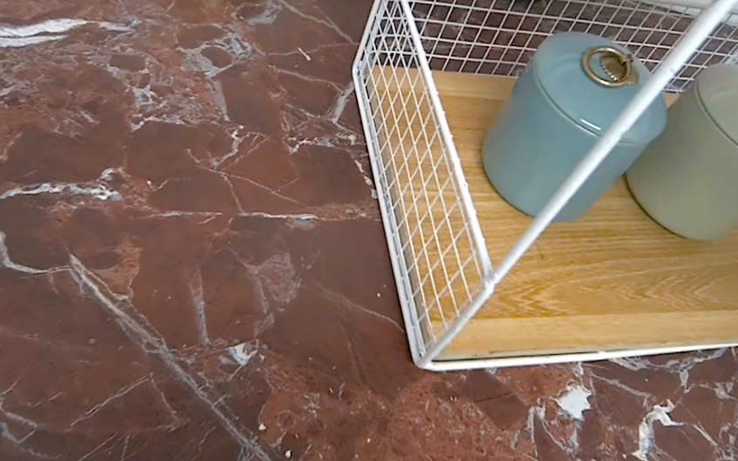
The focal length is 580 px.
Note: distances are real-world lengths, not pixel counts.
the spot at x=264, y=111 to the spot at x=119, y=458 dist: 7.7 inches.
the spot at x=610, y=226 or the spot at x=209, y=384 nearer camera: The spot at x=209, y=384.
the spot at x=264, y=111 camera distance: 13.9 inches.
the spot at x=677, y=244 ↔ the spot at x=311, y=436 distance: 10.1 inches.
